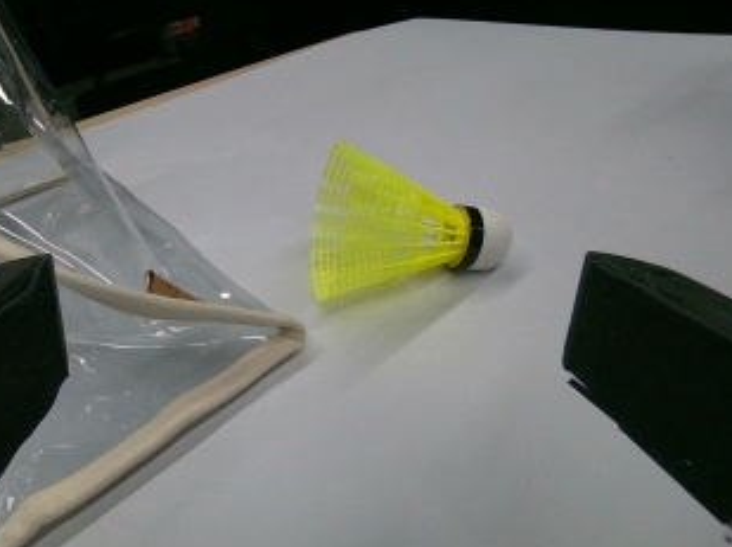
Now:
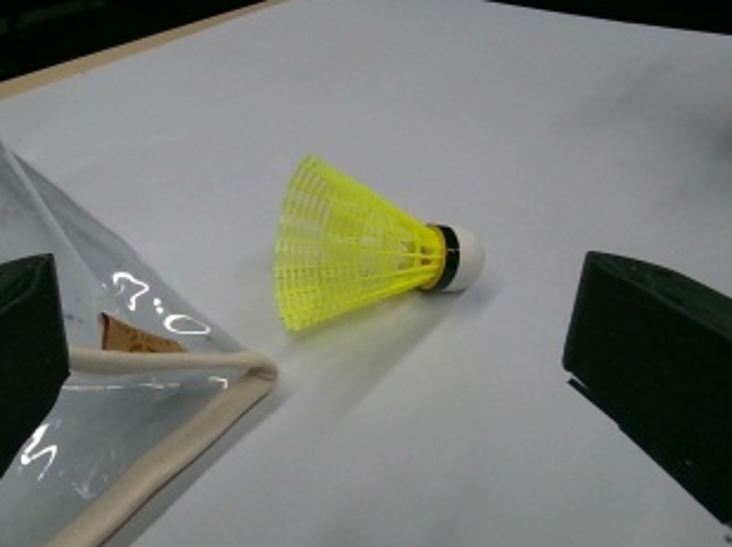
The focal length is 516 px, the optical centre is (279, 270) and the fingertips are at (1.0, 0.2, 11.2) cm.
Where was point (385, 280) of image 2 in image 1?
[409, 254]
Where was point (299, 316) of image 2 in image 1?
[327, 284]
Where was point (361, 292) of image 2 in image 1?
[384, 263]
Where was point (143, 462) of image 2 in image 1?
[179, 401]
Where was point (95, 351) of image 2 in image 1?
[140, 293]
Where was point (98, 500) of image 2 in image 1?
[136, 432]
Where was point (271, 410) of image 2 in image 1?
[300, 367]
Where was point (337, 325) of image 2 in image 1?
[368, 299]
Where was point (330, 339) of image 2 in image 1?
[360, 311]
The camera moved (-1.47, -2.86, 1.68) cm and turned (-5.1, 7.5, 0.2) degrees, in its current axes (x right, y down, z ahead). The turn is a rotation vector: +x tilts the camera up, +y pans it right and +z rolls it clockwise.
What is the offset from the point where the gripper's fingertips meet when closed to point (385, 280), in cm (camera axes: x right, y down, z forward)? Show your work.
Same point in image 1: (409, 254)
Lens distortion: small
With the camera's turn undone = (409, 254) rotated by (5.1, -7.5, -0.2) degrees = (340, 208)
Parallax in y = 208 - 280 = -72 px
Pixels from centre = 208 - 270 = -62 px
Depth = (focal length · move down - pixels from centre · move ahead) / parallax = (516 · (-2.86) - (-62) · 1.68) / (-72) = (-1475.76 - (-104.16)) / (-72) = -1371.6 / (-72) = 19.0 cm
Right of the camera = (x - centre x) · depth / focal length = (385 - 279) · 19.0 / 516 = 3.9 cm
Down from the camera = (y - centre y) · depth / focal length = (280 - 270) · 19.0 / 516 = 0.4 cm
Offset = (right, down, depth) - fingertips = (3.9, 0.4, 19.0) - (1.0, 0.2, 11.2) = (2.9, 0.2, 7.8) cm
Between the fingers? no
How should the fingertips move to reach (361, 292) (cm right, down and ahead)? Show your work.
Same point in image 1: (384, 263)
Lens distortion: small
With the camera's turn undone = (384, 263) rotated by (5.1, -7.5, -0.2) degrees = (315, 217)
Parallax in y = 217 - 292 = -75 px
Pixels from centre = 217 - 270 = -53 px
Depth = (focal length · move down - pixels from centre · move ahead) / parallax = (516 · (-2.86) - (-53) · 1.68) / (-75) = (-1475.76 - (-89.04)) / (-75) = -1386.72 / (-75) = 18.5 cm
Right of the camera = (x - centre x) · depth / focal length = (361 - 279) · 18.5 / 516 = 2.9 cm
Down from the camera = (y - centre y) · depth / focal length = (292 - 270) · 18.5 / 516 = 0.8 cm
Offset = (right, down, depth) - fingertips = (2.9, 0.8, 18.5) - (1.0, 0.2, 11.2) = (1.9, 0.6, 7.3) cm
Between the fingers? no
